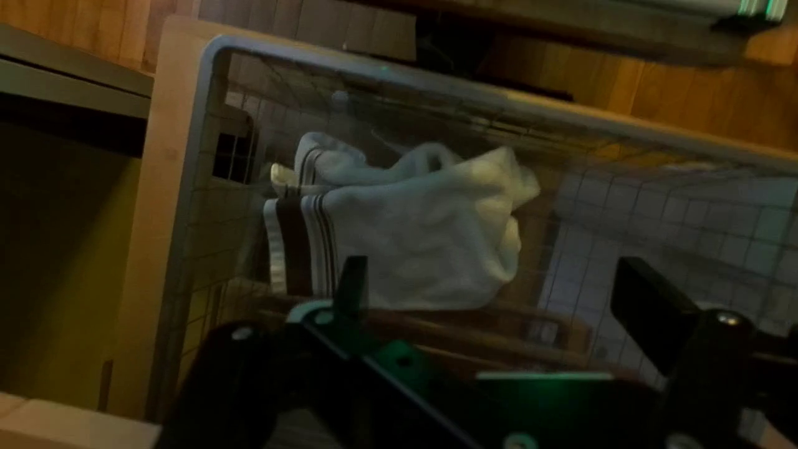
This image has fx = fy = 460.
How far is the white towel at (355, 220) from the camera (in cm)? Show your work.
True size ≈ 29.0 cm
Opposite edges: (263, 214), (518, 233)
Size in the image = √((518 − 263)² + (233 − 214)²) = 256 px
Depth = focal length × true size / size in the image = 460 × 29.0 / 256 = 52.1 cm
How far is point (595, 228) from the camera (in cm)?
57.4
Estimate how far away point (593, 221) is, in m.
0.573
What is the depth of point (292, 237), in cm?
52.8
